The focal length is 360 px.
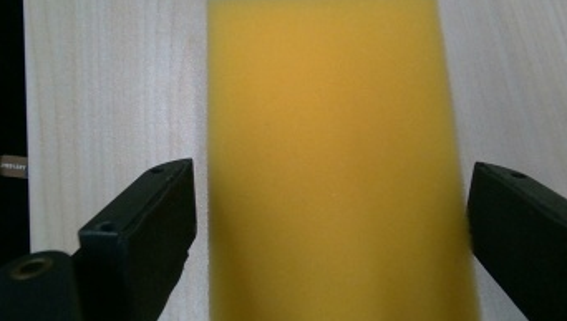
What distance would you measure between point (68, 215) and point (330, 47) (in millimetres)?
115

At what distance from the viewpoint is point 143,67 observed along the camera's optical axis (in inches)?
5.69

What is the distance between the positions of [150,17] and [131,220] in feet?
0.366

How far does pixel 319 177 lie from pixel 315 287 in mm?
24

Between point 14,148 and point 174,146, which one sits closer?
point 174,146

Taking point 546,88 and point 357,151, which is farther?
point 546,88

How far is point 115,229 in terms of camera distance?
6.3cm

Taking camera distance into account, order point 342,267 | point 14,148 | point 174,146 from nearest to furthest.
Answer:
point 342,267 < point 174,146 < point 14,148

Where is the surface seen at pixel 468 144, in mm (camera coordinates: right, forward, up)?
(68, 130, 6)

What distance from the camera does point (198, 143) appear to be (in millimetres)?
138

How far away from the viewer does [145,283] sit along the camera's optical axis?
68mm

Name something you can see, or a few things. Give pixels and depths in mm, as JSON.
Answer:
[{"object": "sponge", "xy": [334, 169], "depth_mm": 82}]

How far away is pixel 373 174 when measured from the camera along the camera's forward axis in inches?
3.23

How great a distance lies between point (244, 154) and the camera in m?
0.085

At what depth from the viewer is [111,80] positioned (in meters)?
0.145

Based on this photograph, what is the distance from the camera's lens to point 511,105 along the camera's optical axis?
13.1 centimetres

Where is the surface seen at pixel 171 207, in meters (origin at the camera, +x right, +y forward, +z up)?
(-0.024, 0.078, -0.010)

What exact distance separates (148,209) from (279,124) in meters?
0.034
